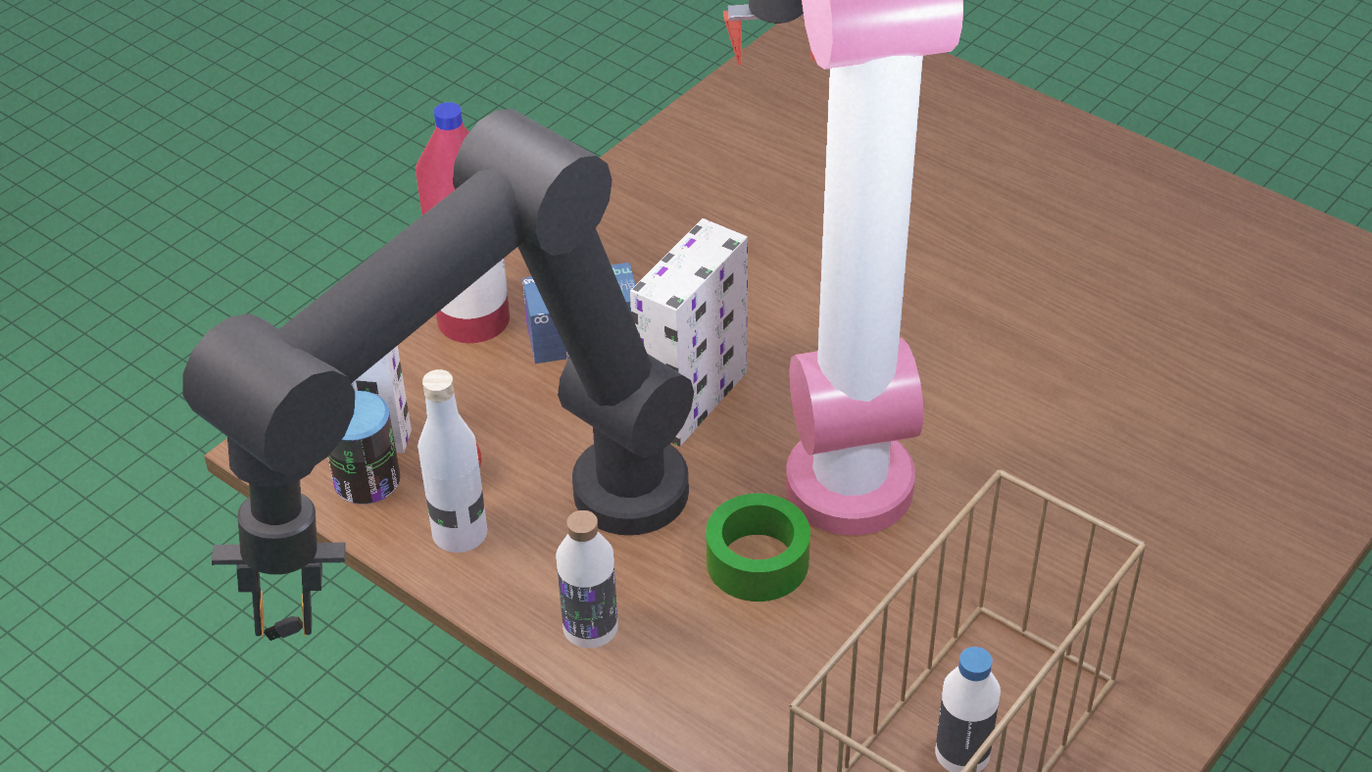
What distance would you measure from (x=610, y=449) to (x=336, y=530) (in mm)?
321

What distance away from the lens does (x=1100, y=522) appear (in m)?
1.85

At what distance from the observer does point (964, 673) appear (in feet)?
5.97

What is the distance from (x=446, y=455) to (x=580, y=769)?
782mm

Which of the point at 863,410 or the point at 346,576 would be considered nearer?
the point at 863,410

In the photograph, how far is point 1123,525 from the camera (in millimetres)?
2130

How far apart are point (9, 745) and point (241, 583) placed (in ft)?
3.73

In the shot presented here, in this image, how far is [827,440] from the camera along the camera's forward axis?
79.89 inches

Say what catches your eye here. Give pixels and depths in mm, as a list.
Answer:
- bottle (450,469): 2026 mm

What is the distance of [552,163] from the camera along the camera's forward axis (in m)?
1.71

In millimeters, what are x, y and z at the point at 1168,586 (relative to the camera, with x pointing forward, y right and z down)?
(2069, 507, 211)

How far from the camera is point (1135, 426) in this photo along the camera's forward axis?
2235 mm

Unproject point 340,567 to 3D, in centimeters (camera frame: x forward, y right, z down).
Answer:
(290.9, -51.1, 26.9)

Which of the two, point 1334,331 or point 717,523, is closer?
point 717,523

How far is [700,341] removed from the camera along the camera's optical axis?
215.9 centimetres

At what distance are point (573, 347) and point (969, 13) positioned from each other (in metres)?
2.20

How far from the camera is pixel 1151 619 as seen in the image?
203.8 cm

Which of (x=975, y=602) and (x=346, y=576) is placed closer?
(x=975, y=602)
